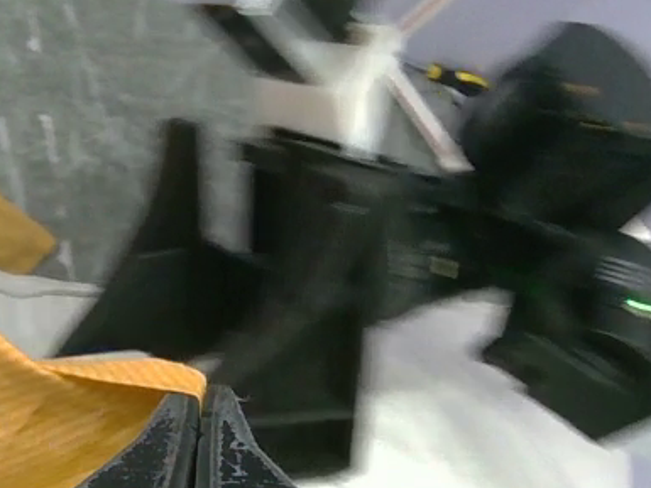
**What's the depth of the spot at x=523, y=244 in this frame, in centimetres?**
29.3

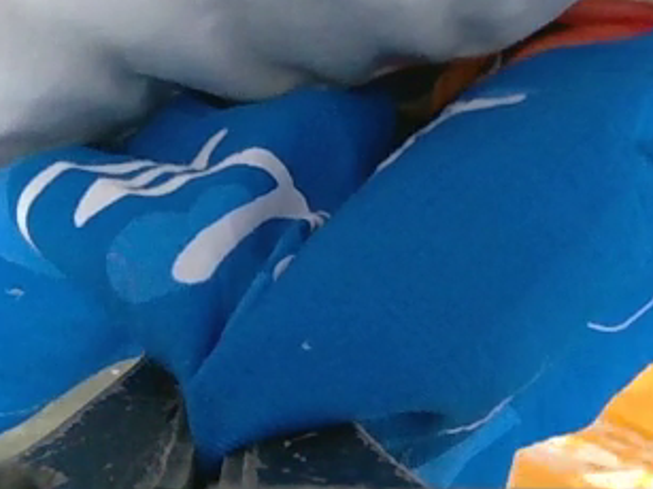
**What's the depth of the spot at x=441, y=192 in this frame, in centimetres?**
12.3

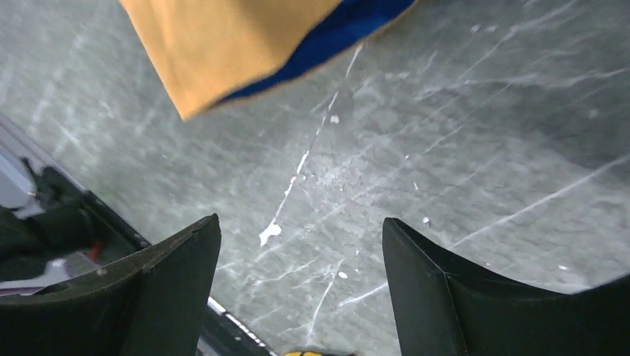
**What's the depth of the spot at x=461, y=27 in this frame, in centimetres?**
24.8

